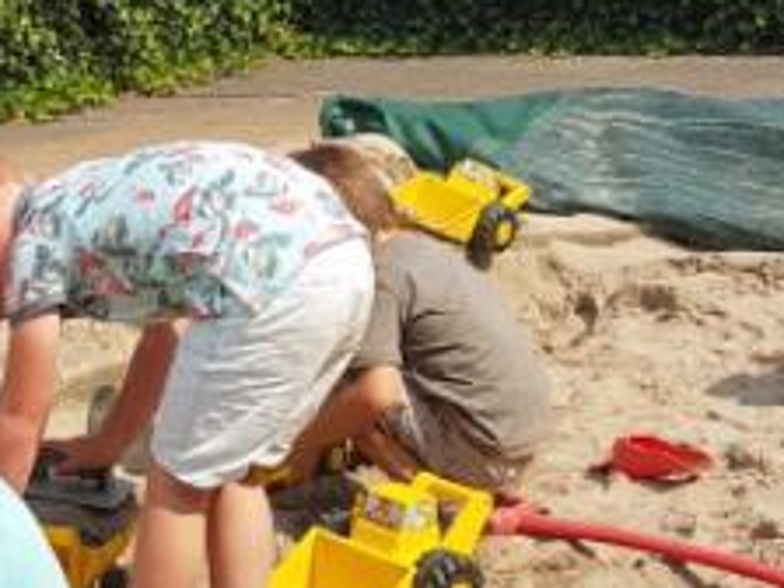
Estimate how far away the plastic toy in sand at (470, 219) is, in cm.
609.4
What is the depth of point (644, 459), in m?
5.070
